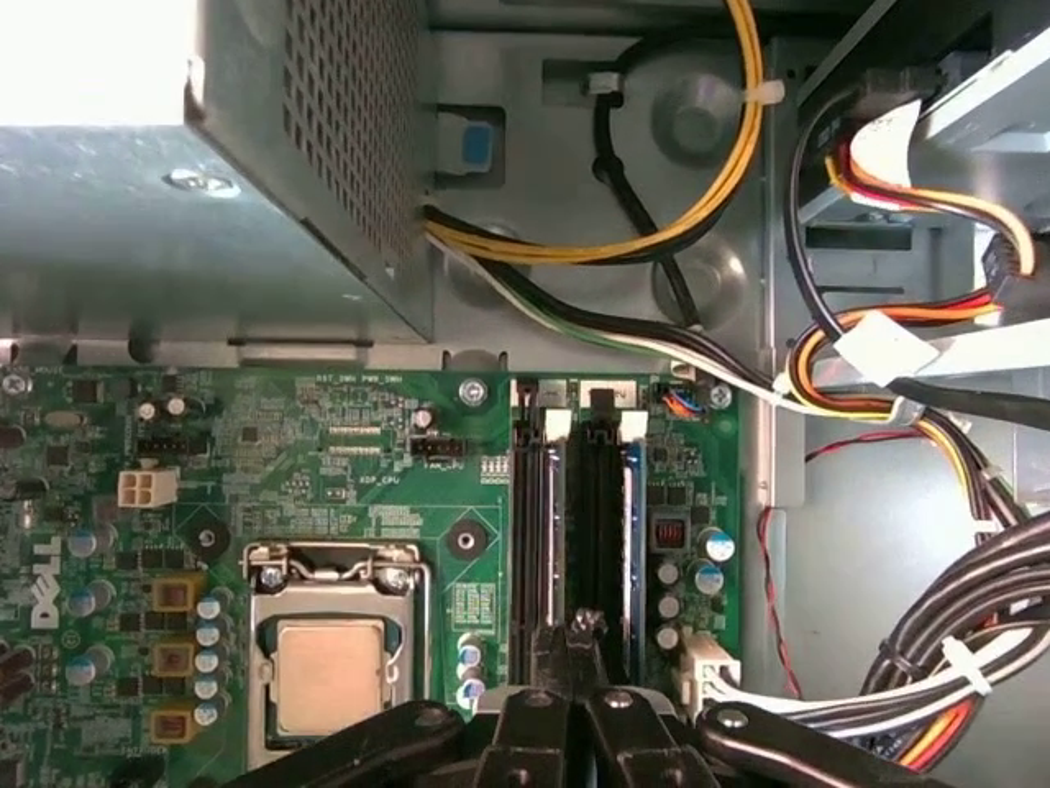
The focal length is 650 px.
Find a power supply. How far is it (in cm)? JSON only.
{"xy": [166, 215], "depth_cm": 7.4}
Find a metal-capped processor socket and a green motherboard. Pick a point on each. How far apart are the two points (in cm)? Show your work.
Metal-capped processor socket: pixel (337, 673), depth: about 18.2 cm
Green motherboard: pixel (363, 462), depth: about 18.9 cm
Difference in the image plane: about 5.9 cm
Depth difference = 18.9 - 18.2 = 0.7 cm
Straight-line distance = sqrt(difference in the image plane^2 + depth difference^2) = sqrt(5.9^2 + 0.7^2) = 5.9 cm
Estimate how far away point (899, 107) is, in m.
0.134
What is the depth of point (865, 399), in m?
0.170
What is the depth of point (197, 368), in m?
0.189
